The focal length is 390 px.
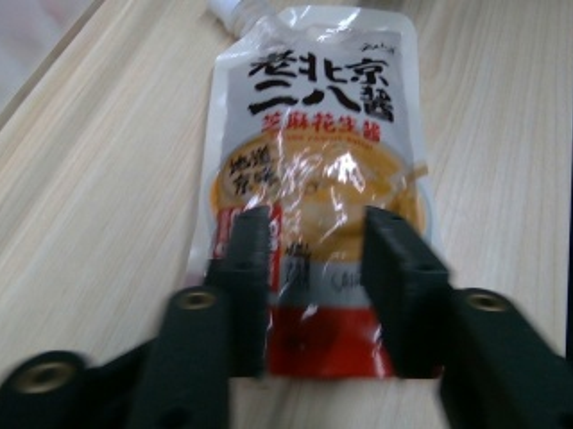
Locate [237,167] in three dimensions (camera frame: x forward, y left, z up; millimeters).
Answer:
(140, 18, 17)

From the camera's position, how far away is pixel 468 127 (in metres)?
0.173

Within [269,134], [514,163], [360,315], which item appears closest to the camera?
[360,315]

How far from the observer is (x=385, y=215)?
9.8cm

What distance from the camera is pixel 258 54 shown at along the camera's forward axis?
0.172 meters

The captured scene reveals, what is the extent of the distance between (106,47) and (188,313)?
0.157m

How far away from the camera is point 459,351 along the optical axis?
0.066 meters

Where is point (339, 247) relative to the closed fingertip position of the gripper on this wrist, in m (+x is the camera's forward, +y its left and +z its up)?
(0.011, -0.008, -0.003)

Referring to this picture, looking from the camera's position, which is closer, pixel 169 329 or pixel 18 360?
pixel 169 329

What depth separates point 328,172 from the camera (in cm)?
13.6

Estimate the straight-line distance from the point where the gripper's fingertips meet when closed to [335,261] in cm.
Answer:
1.5

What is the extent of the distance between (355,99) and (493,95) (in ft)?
0.246

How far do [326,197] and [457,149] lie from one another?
74mm

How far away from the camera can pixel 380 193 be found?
0.136m

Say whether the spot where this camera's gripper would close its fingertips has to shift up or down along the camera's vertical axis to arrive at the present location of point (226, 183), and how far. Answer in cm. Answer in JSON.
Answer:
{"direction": "up", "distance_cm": 1.9}

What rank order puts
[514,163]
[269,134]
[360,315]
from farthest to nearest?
[514,163] → [269,134] → [360,315]

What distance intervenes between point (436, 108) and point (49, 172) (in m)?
0.165

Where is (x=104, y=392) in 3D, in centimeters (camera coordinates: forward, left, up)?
(6.2, 2.9, -2.9)

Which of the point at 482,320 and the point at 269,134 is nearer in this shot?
the point at 482,320

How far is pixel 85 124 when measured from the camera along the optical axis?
15.8cm

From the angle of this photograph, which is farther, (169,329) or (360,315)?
(360,315)

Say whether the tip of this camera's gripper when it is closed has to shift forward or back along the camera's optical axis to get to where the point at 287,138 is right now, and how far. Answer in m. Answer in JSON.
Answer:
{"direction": "forward", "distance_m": 0.026}

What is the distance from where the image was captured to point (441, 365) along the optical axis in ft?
0.248

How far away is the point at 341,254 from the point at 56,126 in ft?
0.411

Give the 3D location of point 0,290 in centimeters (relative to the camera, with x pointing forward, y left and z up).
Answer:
(12.9, 9.6, -2.6)

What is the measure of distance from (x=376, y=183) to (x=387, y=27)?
0.332 ft

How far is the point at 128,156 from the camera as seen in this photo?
0.504 ft
